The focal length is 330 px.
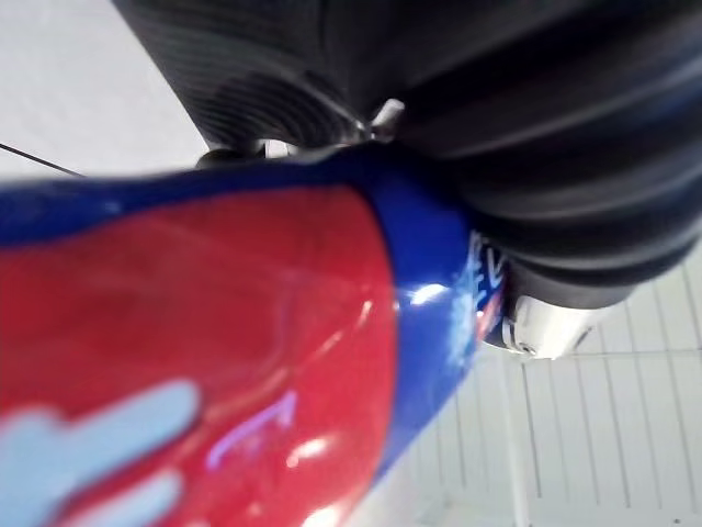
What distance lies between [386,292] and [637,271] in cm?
4.7

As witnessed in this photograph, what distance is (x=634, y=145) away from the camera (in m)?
0.047

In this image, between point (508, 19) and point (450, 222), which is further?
point (450, 222)

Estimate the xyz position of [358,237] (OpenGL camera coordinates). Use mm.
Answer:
(0, 7, -60)

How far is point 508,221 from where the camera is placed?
65 millimetres

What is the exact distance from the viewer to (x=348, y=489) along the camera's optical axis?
0.209 feet

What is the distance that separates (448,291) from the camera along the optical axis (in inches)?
2.66

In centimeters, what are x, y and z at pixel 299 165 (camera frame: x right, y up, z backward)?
(-1.2, 2.2, -6.6)

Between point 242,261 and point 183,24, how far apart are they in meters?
0.042

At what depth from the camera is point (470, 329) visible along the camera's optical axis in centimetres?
7.2

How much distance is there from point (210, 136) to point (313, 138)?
0.098ft

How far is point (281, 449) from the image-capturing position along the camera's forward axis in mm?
50

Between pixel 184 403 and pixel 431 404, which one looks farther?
pixel 431 404

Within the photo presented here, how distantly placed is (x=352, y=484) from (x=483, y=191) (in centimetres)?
6.1

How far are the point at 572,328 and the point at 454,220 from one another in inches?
1.90

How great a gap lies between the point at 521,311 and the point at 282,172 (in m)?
0.071

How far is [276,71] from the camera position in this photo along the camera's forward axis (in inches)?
2.46

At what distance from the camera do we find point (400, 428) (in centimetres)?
6.5

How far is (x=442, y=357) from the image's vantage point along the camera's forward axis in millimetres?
65

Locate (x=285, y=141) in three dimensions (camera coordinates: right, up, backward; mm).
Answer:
(-18, 32, -80)
